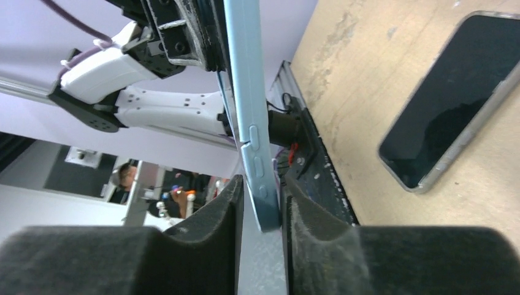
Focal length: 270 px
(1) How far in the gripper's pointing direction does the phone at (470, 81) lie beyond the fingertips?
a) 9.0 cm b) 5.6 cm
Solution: a
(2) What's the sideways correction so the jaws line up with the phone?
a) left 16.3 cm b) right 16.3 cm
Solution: b
